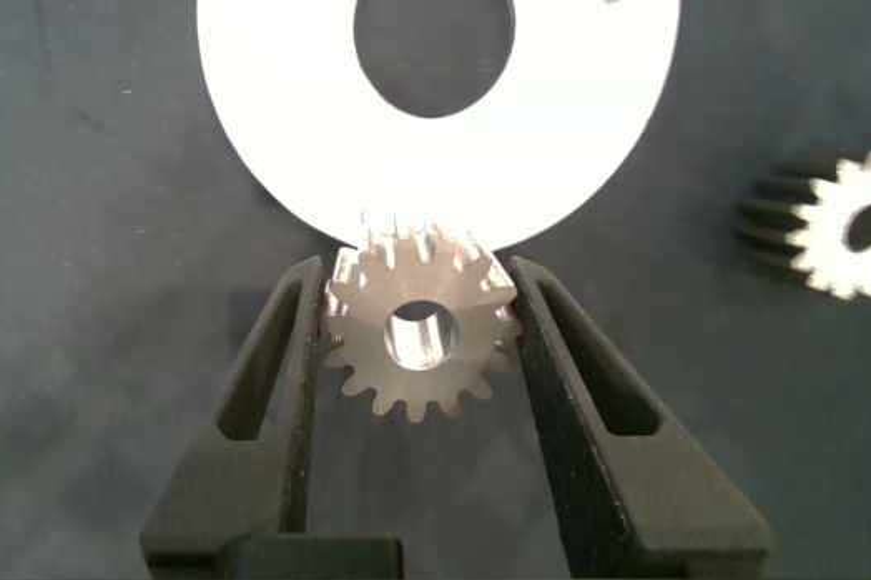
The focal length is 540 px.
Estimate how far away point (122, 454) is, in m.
0.21
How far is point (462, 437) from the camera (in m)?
0.20
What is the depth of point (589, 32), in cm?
15.6
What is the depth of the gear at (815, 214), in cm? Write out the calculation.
Actual size ≈ 3.9 cm
Edges: (815, 160), (815, 288)
Size in the image = 288 − 160 = 128 px
Depth = focal length × actual size ÷ size in the image = 540 × 3.9 ÷ 128 = 16.5 cm
